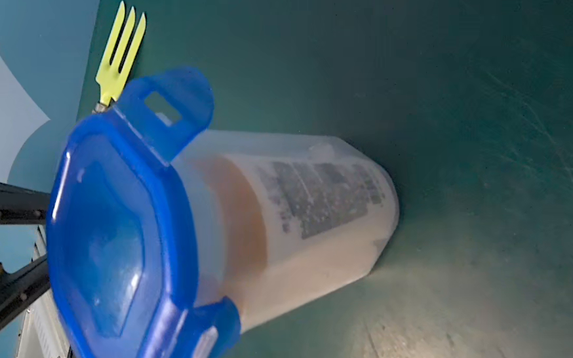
Query: What distance separates pixel (433, 74) from the camera? (in mm) Leave out the unit.
Result: 224
Query: distance from camera to pixel (313, 271)? (in mm) Leave out the unit.
Result: 184
Query: Can you tell how far pixel (314, 56) is from the camera? (in mm) Leave out the unit.
Result: 271
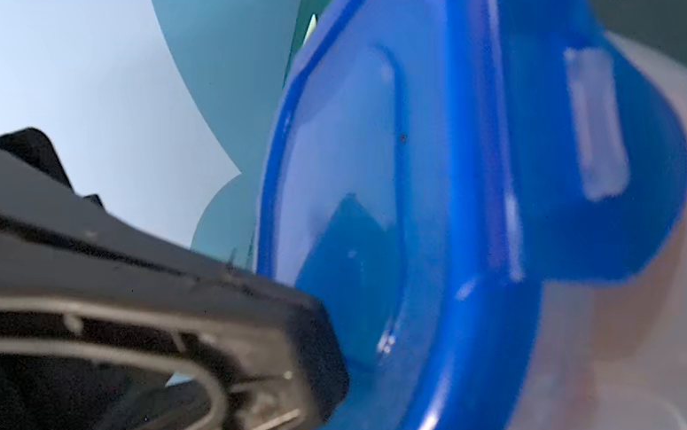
Query: What distance separates pixel (487, 11) from the camera? (in mm) Leave out the unit.
Result: 70
Query: distance from camera to pixel (308, 224)? (in mm) Leave out the unit.
Result: 108
Query: Can you tell how far pixel (253, 117) is from the camera? (in mm) Leave out the unit.
Result: 736
